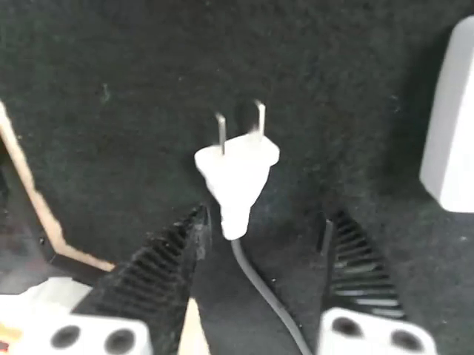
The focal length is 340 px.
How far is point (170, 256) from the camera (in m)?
0.102
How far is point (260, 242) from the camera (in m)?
0.131
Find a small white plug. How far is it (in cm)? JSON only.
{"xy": [234, 166], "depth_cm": 10.6}
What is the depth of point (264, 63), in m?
0.097
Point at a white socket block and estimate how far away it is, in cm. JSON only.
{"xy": [446, 174], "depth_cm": 9.1}
